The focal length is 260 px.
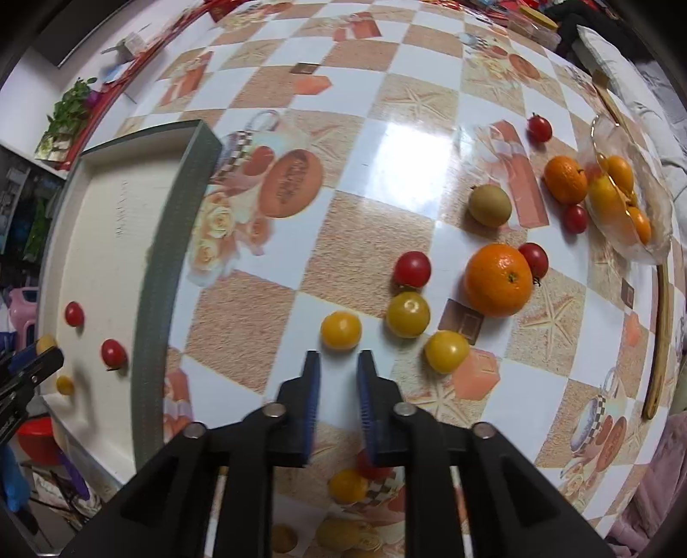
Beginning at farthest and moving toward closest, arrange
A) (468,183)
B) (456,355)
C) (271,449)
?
(468,183) > (456,355) > (271,449)

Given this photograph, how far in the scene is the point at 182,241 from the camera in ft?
0.513

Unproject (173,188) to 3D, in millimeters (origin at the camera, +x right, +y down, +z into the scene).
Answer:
(-102, -65, 132)

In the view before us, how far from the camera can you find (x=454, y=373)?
0.437 ft

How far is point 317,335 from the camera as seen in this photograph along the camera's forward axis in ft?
0.476

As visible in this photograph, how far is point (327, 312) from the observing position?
0.146 meters

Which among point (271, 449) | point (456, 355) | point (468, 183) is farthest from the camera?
point (468, 183)

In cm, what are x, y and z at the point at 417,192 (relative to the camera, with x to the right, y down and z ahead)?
(4.9, -6.2, 14.9)

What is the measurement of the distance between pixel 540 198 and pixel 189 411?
28.8 centimetres

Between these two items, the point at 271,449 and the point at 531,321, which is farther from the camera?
the point at 531,321

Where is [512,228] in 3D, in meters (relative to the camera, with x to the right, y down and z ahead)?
(0.112, -0.042, 0.139)

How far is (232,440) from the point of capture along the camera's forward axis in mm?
64

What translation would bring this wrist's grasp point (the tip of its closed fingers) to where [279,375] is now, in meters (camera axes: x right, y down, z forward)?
(-0.034, 0.011, 0.016)

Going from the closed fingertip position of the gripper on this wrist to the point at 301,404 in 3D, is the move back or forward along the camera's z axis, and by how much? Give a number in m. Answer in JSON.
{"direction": "back", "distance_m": 0.051}

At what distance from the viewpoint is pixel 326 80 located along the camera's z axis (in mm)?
170

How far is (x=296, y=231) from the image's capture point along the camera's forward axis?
15.4 cm

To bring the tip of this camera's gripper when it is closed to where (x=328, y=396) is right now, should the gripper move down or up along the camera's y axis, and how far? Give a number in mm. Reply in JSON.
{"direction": "down", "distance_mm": 22}

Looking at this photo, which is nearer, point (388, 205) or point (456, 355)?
point (456, 355)

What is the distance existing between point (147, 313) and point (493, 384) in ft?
0.697

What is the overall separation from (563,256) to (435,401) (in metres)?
0.133

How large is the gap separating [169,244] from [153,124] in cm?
18.5

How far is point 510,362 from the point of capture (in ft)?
0.424

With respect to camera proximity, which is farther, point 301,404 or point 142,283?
point 142,283

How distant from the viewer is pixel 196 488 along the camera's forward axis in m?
0.044

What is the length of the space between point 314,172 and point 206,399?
6.47 inches

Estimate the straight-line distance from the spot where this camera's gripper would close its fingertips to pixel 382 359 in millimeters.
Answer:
25

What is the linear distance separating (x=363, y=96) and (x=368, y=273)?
142 mm
